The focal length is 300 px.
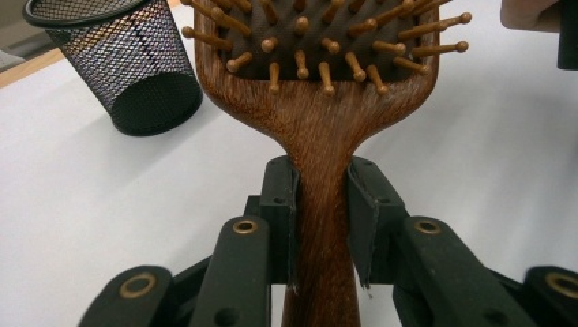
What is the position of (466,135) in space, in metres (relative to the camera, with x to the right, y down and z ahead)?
(0.128, -0.020, 0.213)

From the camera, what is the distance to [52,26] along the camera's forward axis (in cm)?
17.3

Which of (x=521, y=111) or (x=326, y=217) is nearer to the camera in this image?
(x=326, y=217)

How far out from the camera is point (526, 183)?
0.601 feet

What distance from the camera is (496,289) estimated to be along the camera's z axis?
5.1 cm

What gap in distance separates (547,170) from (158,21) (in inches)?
10.76

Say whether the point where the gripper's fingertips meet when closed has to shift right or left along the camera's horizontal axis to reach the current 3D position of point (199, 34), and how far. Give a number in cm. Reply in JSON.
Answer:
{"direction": "left", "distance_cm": 3.5}

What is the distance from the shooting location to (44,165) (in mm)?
237

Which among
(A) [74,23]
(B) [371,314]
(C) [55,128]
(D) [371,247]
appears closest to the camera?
(D) [371,247]

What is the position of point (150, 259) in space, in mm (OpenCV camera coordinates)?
(-83, 58, 177)

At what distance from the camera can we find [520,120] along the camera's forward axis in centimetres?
21.6

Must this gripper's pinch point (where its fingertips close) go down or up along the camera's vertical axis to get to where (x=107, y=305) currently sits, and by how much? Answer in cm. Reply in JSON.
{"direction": "down", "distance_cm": 1.8}

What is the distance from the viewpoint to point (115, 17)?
0.579ft

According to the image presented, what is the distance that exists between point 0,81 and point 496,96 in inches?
21.13

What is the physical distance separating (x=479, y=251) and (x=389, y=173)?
6.7 cm

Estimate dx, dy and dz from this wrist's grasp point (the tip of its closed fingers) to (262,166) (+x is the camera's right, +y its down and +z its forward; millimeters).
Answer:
(-29, -5, 100)

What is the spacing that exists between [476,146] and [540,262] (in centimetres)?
8.2

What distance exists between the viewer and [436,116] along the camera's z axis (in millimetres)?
227

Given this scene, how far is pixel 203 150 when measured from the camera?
0.23 m

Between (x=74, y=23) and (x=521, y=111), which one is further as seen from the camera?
(x=521, y=111)

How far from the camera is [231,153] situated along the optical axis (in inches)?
8.86

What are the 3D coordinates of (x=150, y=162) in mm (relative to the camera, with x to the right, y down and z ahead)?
(-107, -1, 227)

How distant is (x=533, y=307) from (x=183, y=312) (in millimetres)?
69

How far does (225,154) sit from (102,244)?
99mm

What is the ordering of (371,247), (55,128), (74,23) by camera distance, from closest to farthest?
(371,247)
(74,23)
(55,128)

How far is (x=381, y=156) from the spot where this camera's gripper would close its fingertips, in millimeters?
110

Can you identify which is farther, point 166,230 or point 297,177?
point 166,230
